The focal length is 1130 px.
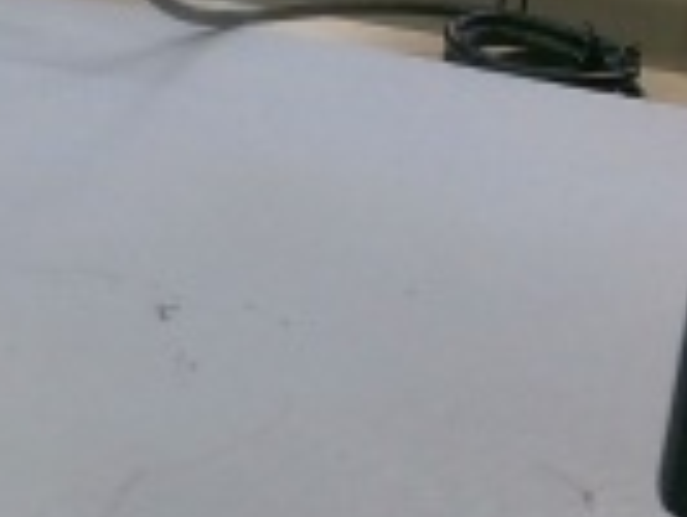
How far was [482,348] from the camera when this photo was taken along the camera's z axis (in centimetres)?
28.1

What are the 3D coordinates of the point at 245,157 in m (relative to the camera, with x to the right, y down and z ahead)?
(-0.032, -0.033, 0.369)

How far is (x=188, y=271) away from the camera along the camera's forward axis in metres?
0.299

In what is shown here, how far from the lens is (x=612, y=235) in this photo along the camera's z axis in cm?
34.2

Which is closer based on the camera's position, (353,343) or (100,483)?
(100,483)

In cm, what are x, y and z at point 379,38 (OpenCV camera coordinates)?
(1.4, -9.9, 52.5)

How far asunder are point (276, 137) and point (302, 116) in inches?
0.83

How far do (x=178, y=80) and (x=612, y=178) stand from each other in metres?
0.158

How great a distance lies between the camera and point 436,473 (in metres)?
0.238

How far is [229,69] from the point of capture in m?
0.442

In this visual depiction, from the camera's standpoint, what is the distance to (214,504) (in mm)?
220

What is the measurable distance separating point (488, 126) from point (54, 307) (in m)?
0.187

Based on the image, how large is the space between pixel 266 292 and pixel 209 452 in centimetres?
6.9

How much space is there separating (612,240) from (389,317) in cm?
8.2

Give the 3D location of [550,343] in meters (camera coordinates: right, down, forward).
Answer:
(0.046, 0.020, 0.286)

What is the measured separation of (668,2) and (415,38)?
1055mm

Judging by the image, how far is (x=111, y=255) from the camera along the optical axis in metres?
0.303

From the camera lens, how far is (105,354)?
26.0 centimetres

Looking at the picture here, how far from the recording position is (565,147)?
1.307 feet
